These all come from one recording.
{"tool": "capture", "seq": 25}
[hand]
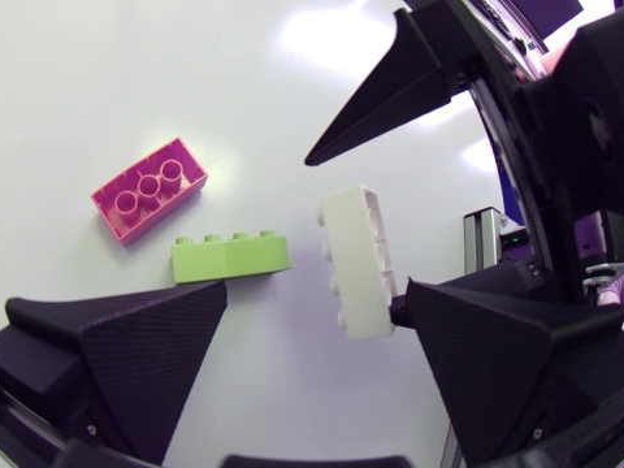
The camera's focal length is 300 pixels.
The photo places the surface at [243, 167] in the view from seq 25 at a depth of 194 mm.
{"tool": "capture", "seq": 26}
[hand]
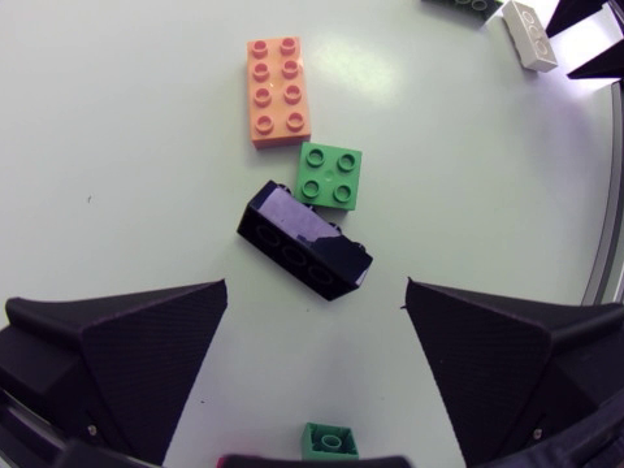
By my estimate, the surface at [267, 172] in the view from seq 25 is 201 mm from the camera.
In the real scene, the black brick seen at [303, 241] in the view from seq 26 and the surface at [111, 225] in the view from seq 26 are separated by 128 mm, point to point.
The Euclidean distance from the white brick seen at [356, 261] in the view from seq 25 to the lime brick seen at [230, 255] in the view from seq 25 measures 66 mm.
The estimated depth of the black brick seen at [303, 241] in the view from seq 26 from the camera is 132 mm.
